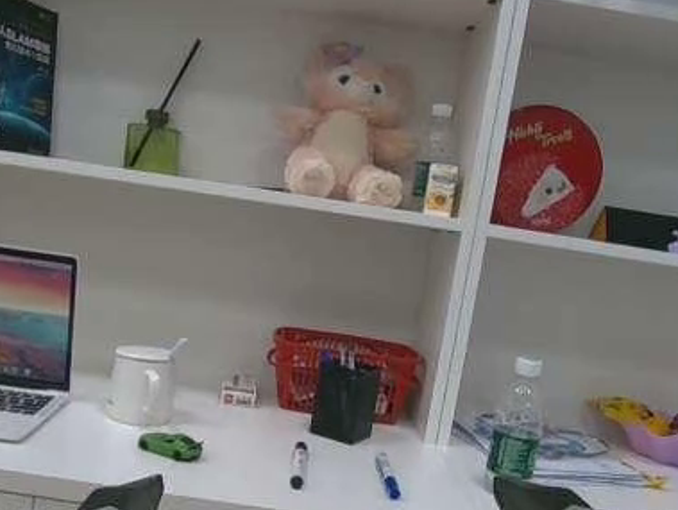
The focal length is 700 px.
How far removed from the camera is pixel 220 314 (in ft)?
3.009

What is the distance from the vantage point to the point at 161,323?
91.3 centimetres

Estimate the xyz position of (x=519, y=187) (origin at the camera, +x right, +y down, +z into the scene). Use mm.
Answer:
(221, -81, 890)

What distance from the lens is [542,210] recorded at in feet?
2.938

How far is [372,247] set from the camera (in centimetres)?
92.8

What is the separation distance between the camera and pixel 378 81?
0.863m

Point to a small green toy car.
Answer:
[170, 446]

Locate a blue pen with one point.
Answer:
[387, 475]

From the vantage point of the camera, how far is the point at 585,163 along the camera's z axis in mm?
899

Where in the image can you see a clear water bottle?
[512,425]

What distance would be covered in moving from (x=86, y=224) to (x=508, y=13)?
1.843 ft

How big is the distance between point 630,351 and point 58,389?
0.732 meters

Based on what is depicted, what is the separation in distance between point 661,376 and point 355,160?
0.518 metres

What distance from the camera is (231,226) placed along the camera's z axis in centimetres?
91.4

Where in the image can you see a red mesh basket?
(398, 378)

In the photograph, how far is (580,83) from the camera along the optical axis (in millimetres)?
933

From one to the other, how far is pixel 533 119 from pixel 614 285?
0.826 feet

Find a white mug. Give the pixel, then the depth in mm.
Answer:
(142, 385), 673 mm

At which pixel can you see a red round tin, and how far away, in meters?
[546,169], 0.895 meters

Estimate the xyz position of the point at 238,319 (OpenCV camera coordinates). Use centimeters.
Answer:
(-13.4, 8.6, 92.0)
